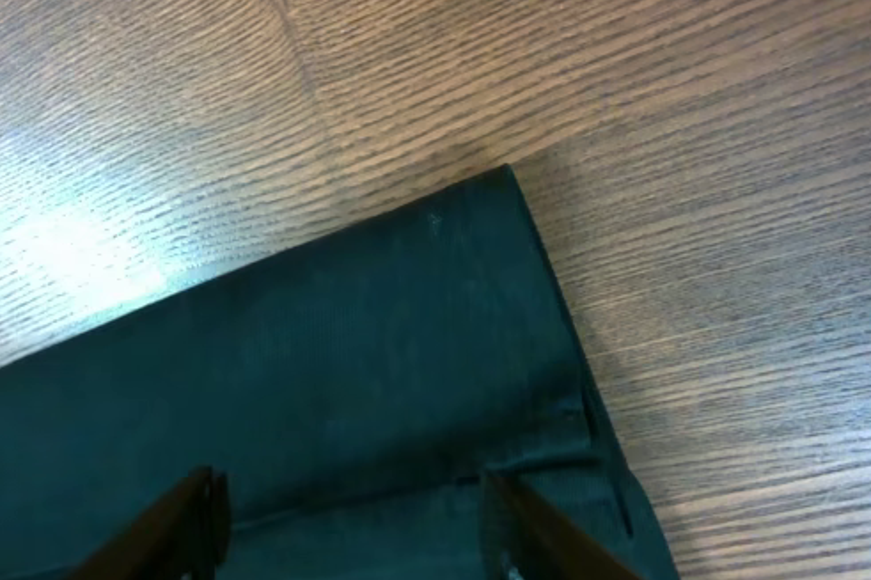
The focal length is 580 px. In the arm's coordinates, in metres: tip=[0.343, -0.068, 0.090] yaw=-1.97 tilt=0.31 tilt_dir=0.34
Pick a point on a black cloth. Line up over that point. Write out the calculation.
Black cloth: at (364, 371)
Where the gripper would land: (415, 338)
Gap right in the picture ≈ -0.017 m
Gap up in the picture ≈ -0.014 m
Picture right, in the arm's axes = (cos(yaw), sin(yaw)) = (cos(-1.97), sin(-1.97)) = (-0.389, -0.921)
Picture up, in the arm's axes = (-sin(yaw), cos(yaw)) = (0.921, -0.389)
Move = gap right × picture right + gap up × picture up = -0.017 × (-0.389, -0.921) + (-0.014) × (0.921, -0.389) = (-0.006, 0.021) m
New position = tip + move = (0.343, -0.068) + (-0.006, 0.021) = (0.337, -0.047) m
Length of the move = √((-0.006)² + 0.021²) = 0.022 m
Already lined up (within 0.02 m)? 0.022 ≥ 0.02, so no
